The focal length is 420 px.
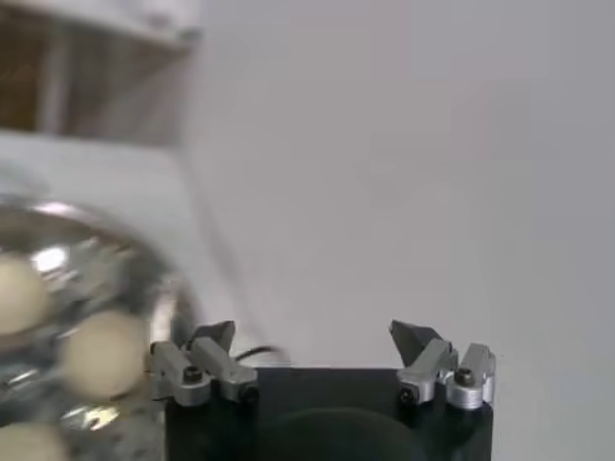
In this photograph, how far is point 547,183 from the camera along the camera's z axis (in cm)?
33.6

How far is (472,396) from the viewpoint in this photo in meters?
0.145

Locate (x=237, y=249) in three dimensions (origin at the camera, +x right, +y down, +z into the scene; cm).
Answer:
(-11.8, 3.2, 69.1)

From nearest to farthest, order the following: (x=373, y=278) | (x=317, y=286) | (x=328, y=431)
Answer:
1. (x=328, y=431)
2. (x=373, y=278)
3. (x=317, y=286)

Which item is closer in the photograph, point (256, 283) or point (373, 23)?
point (373, 23)

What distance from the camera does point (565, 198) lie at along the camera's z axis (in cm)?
32.4

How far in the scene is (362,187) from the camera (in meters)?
0.547

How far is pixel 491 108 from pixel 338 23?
300 mm

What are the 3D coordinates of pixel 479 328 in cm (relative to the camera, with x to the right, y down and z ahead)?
(16.1, 9.2, 39.3)

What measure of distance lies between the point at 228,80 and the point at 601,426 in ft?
2.785

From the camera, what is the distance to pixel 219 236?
0.693 meters

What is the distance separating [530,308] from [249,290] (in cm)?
40.9

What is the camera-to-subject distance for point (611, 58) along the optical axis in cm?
29.8

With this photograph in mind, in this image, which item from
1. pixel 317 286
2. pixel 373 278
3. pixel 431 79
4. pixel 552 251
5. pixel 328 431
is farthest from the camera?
pixel 317 286

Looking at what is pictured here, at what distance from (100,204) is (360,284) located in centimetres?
40.9

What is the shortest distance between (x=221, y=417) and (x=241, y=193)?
66.5cm

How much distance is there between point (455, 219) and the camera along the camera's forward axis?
0.418 m

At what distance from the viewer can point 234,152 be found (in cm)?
85.2

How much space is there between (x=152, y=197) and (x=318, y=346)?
0.362 meters

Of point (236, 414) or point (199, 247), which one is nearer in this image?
point (236, 414)

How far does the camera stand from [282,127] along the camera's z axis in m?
0.714

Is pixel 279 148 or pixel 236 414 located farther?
pixel 279 148

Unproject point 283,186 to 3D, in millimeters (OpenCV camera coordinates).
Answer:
(-42, -76, 710)
